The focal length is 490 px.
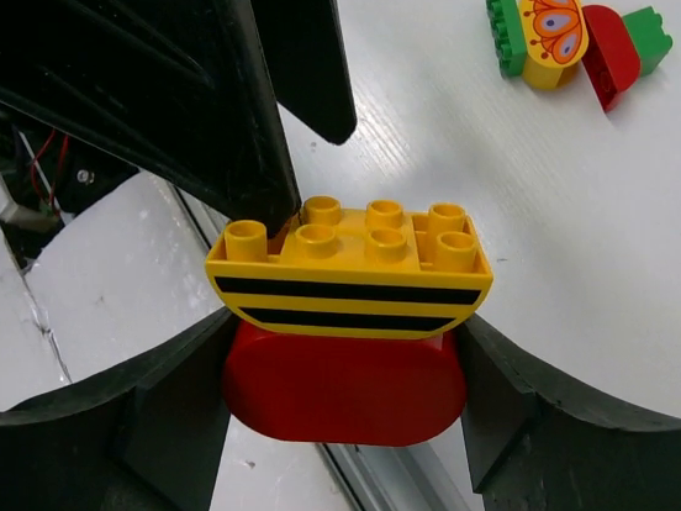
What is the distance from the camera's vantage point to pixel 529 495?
0.076 m

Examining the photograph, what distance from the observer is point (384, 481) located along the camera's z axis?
0.329 metres

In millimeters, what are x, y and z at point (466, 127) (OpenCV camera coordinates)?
(90, -90, 338)

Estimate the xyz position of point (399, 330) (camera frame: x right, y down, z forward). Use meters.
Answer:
(0.013, 0.016, 0.103)

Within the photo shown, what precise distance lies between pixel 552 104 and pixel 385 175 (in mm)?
125

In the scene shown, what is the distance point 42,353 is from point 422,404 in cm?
38.0

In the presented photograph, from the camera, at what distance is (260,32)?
0.581 ft

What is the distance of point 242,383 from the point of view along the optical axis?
12.0 cm

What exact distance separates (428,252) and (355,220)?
1.9 cm

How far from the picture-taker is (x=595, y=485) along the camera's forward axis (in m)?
0.055

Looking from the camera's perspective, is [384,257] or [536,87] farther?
[536,87]

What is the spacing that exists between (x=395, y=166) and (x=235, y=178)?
0.251m

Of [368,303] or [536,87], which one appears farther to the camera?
[536,87]

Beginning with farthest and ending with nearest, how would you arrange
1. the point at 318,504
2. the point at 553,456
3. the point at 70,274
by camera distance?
the point at 70,274, the point at 318,504, the point at 553,456

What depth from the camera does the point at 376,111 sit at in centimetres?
35.6

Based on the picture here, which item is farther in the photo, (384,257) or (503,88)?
(503,88)

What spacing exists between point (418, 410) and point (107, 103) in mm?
100

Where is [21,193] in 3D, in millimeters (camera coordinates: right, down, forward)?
(-271, -53, 422)

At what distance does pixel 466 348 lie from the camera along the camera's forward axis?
0.397ft

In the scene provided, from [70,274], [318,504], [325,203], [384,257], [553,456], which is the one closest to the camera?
[553,456]

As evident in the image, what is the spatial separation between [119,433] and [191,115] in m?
0.063

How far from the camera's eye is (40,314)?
0.401 metres

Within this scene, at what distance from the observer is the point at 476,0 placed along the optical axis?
0.350m
